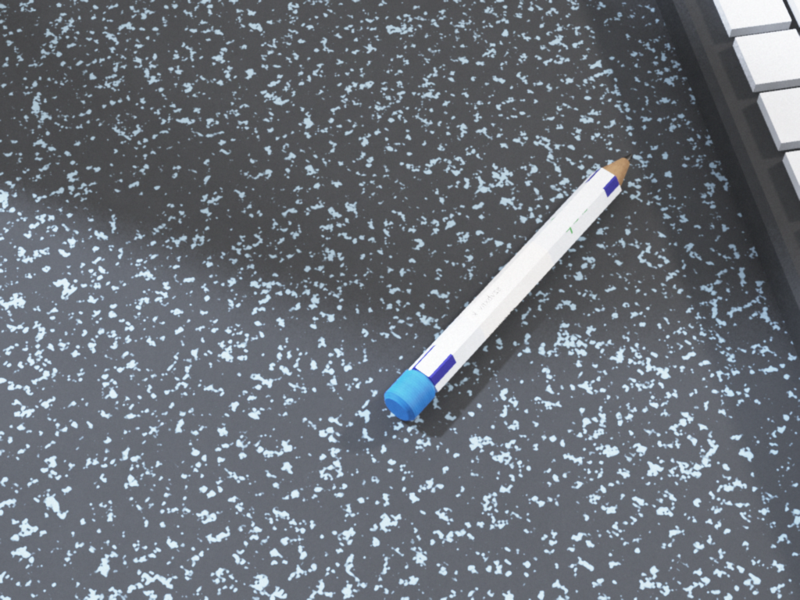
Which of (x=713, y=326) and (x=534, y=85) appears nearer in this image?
(x=713, y=326)

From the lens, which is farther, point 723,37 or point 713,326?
point 723,37

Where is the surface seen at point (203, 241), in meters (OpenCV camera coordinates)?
(-0.048, -0.014, 0.336)

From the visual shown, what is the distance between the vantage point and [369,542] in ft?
0.962

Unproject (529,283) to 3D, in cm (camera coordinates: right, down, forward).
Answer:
(3.0, -0.4, 32.2)

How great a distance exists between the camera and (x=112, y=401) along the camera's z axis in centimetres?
31.1

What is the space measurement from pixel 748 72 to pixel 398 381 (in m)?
0.121

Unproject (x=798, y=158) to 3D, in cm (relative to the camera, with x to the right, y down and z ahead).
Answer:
(9.5, -3.4, 32.9)

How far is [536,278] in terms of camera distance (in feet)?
1.062

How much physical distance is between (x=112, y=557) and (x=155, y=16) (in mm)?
157

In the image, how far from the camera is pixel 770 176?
330 mm

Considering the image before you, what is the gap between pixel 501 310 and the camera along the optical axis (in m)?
0.317

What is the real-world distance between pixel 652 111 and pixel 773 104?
0.108 feet

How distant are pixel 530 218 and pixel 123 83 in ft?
0.371

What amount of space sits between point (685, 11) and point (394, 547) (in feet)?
0.534

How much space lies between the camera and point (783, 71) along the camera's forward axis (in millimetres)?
344

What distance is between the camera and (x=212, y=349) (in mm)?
319

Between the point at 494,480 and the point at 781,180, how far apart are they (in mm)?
101

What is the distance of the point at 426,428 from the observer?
0.308m

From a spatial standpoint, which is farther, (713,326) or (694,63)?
(694,63)

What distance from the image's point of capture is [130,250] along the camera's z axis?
13.15 inches
